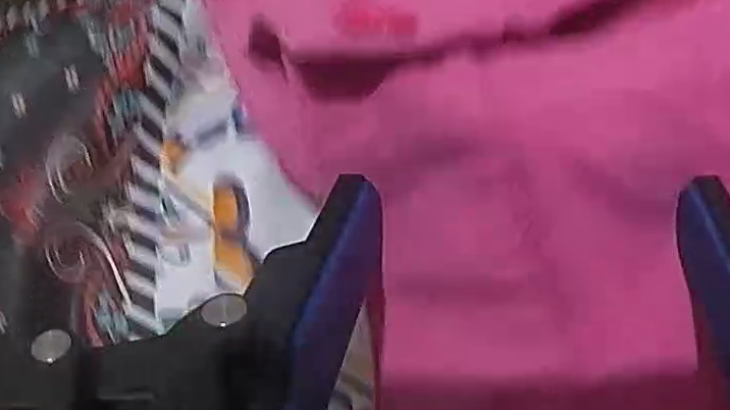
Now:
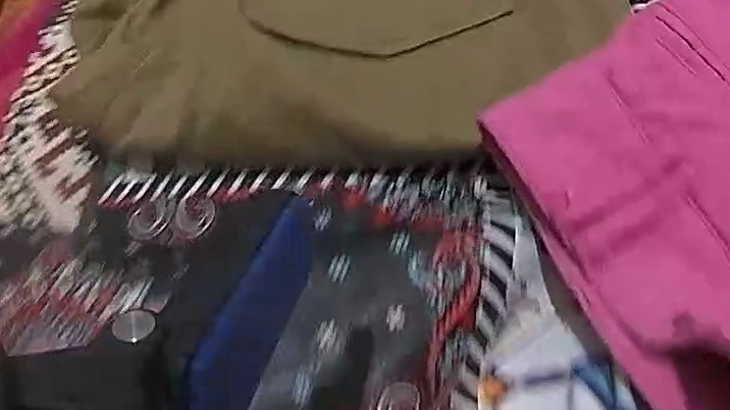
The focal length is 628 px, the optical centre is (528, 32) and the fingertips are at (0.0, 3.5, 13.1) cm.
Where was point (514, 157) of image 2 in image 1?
out of view
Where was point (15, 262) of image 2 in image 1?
out of view
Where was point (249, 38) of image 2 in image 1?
out of view
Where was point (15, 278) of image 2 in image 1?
out of view
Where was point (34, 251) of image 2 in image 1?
out of view
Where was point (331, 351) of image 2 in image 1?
[19, 119]
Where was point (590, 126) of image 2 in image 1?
out of view
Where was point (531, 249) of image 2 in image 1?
[199, 7]
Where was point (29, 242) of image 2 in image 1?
out of view
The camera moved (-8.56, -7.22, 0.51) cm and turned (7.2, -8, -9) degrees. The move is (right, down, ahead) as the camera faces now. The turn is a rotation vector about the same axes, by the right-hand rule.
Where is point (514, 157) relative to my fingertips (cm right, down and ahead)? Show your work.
Same point in image 1: out of view, so can't triangulate
Depth ≈ 19.7 cm
Right of the camera = (x - centre x) * depth / focal length = (514 - 528) * 19.7 / 628 = -0.4 cm
Down from the camera = (y - centre y) * depth / focal length = (157 - 32) * 19.7 / 628 = 3.9 cm
Offset = (right, down, depth) - fingertips = (-0.4, 3.9, 19.7) - (0.0, 3.5, 13.1) = (-0.4, 0.4, 6.6) cm
Between the fingers? no
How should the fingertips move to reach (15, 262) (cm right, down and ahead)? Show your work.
Same point in image 1: out of view, so can't triangulate
Depth ≈ 15.3 cm
Right of the camera ≈ -18.0 cm
Down from the camera ≈ 8.1 cm
Offset = (right, down, depth) - fingertips = (-18.0, 8.1, 15.3) - (0.0, 3.5, 13.1) = (-18.0, 4.6, 2.2) cm
Between the fingers? no
